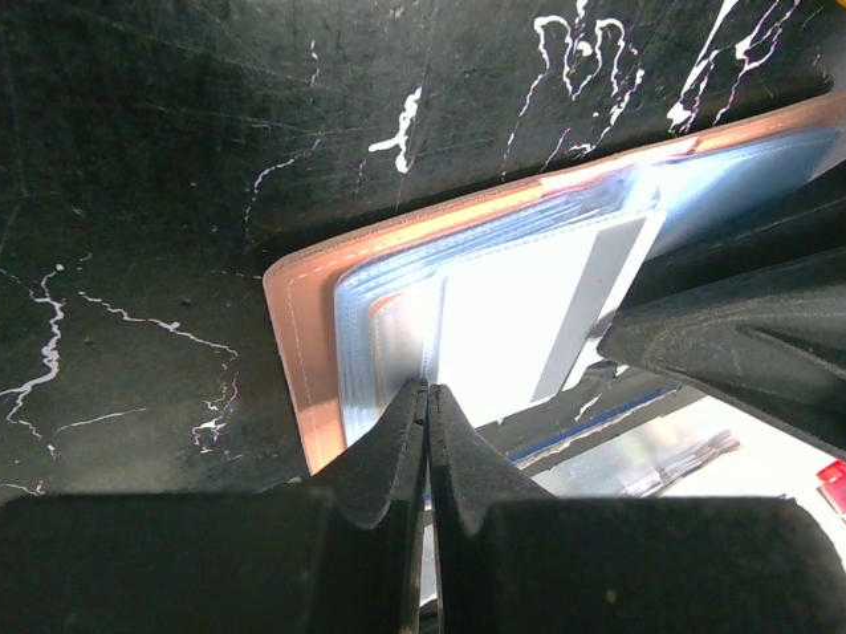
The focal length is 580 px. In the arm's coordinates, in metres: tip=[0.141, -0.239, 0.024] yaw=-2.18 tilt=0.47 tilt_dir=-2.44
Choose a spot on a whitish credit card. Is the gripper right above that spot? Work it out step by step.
Whitish credit card: pixel (504, 333)
Spot straight below the gripper: (403, 354)
Error right in the picture ≈ 0.023 m
Error up in the picture ≈ 0.012 m
Picture right, in the arm's axes = (cos(yaw), sin(yaw)) = (cos(-2.18), sin(-2.18)) = (-0.572, -0.820)
Picture up, in the arm's axes = (-sin(yaw), cos(yaw)) = (0.820, -0.572)
Move = error right * picture right + error up * picture up = 0.023 * (-0.572, -0.820) + 0.012 * (0.820, -0.572) = (-0.003, -0.026) m
Target = tip + move = (0.141, -0.239) + (-0.003, -0.026) = (0.138, -0.265) m
Length of the move = sqrt((-0.003)^2 + (-0.026)^2) = 0.026 m
Lined up (within 0.02 m)? 0.026 >= 0.02, so no
